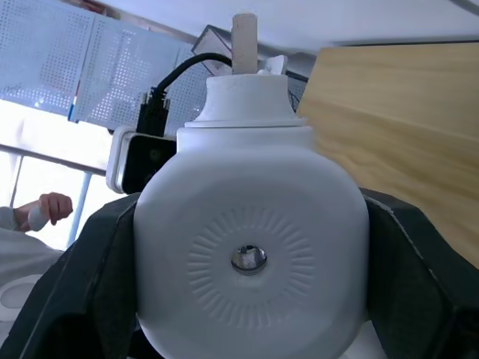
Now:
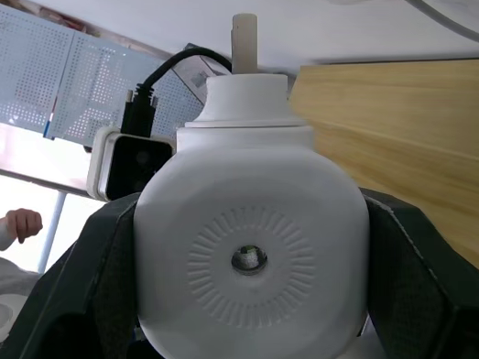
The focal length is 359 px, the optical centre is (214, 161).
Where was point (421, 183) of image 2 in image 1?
[437, 170]
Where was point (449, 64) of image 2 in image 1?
[471, 47]
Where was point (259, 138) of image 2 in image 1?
moved
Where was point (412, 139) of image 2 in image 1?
[430, 125]
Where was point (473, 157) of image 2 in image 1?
out of view
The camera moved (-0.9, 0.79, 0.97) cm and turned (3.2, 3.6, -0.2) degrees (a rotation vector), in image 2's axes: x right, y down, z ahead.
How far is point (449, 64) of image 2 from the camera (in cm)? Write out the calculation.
In image 1: (471, 47)
Lens distortion: too large to triangulate
Depth by eye: about 40.1 cm
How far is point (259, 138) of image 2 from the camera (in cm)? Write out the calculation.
In image 1: it moved, so can't triangulate
Depth by eye: about 8.5 cm
